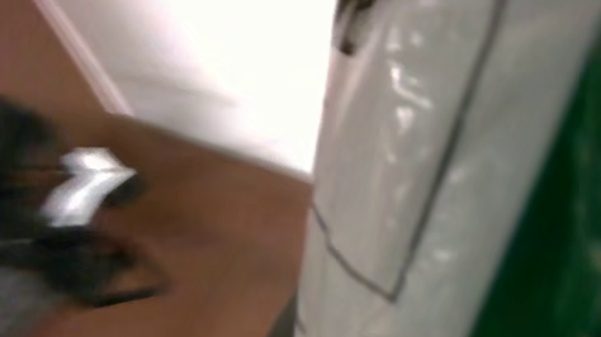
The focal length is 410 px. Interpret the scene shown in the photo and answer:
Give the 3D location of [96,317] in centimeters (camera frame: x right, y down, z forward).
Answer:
(-28.1, 20.6, 60.1)

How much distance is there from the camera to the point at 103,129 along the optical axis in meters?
0.977

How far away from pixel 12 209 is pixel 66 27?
0.652 meters

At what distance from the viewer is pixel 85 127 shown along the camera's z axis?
0.976 meters

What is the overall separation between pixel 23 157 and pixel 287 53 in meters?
0.320

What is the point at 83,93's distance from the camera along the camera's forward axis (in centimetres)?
100.2

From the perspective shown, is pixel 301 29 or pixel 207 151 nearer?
pixel 301 29

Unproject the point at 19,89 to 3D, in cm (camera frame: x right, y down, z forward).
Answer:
(-58.8, -16.8, 90.1)

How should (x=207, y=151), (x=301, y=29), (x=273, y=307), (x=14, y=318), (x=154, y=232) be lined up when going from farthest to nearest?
(x=207, y=151) → (x=154, y=232) → (x=14, y=318) → (x=273, y=307) → (x=301, y=29)

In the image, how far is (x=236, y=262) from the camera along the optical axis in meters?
0.614

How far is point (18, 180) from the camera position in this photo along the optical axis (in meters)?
0.377

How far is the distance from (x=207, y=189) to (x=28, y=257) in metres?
0.382

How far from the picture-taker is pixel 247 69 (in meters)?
0.623

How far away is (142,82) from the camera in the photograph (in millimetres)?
846

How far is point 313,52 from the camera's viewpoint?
52.4cm

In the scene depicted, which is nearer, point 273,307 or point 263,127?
point 273,307

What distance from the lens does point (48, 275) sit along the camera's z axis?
0.376 m

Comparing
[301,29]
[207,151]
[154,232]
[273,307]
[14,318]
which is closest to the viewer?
[301,29]

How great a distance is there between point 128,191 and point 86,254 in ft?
0.279

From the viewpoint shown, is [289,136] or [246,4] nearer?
[246,4]

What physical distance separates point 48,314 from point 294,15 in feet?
1.789

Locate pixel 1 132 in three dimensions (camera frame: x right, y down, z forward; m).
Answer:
(-0.249, -0.031, 0.361)

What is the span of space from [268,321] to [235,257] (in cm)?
11.9
